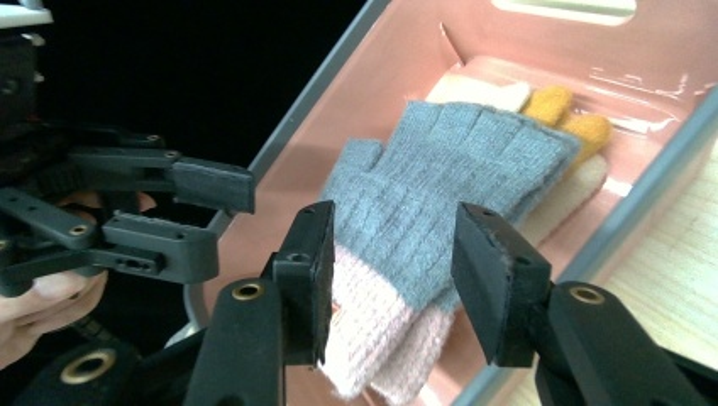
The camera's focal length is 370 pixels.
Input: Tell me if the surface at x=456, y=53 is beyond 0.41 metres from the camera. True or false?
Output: false
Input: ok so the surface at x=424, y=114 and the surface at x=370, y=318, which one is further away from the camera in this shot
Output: Farther: the surface at x=424, y=114
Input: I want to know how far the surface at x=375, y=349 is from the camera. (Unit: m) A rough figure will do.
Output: It's roughly 0.16 metres from the lens.
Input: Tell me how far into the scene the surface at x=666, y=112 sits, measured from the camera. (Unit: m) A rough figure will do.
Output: It's 0.19 metres away.
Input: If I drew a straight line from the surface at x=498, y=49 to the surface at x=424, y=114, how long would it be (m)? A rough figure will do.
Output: Close to 0.09 metres.
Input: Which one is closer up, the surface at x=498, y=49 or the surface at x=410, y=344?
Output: The surface at x=410, y=344 is the nearer one.
